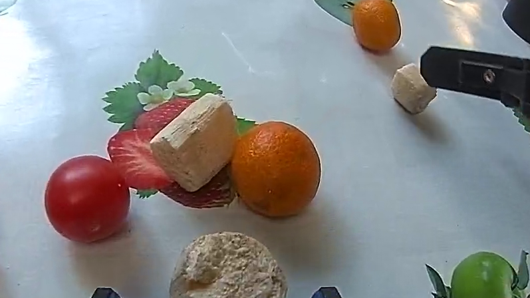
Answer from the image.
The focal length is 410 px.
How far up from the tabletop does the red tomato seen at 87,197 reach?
Approximately 0.027 m
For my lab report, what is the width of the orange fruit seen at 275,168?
Approximately 0.035 m
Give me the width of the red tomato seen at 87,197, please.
Approximately 0.031 m
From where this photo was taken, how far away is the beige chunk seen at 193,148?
Approximately 0.152 m
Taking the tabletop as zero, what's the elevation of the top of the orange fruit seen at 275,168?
Approximately 0.032 m
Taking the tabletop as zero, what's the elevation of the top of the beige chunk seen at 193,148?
Approximately 0.030 m
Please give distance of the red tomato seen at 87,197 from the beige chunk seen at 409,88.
Approximately 0.173 m
